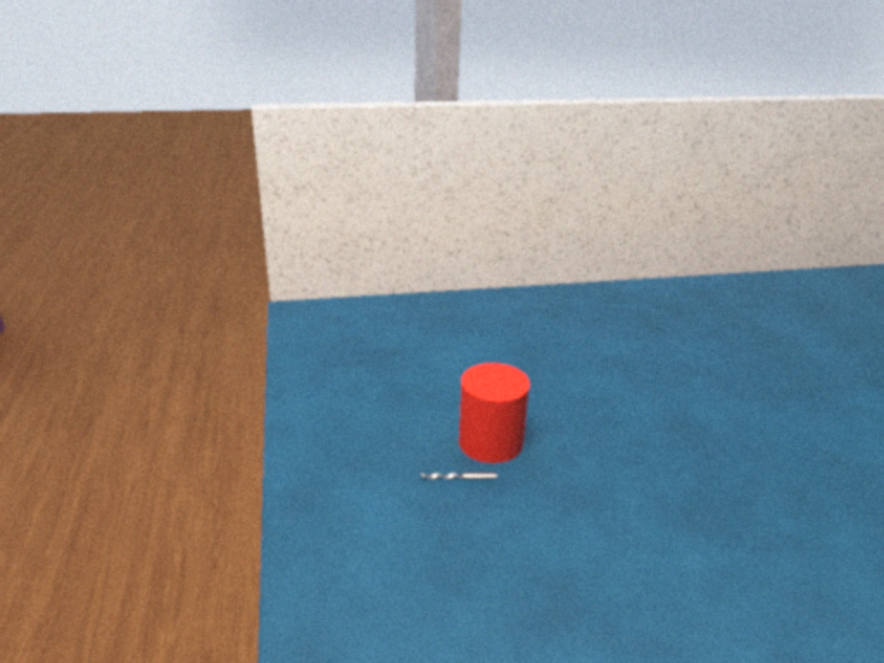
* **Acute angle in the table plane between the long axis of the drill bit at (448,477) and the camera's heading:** 87°
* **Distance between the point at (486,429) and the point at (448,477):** 45 mm
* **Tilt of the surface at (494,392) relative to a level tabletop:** 2°
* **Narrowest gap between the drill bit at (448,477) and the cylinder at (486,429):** 16 mm
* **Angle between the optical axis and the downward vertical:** 60°
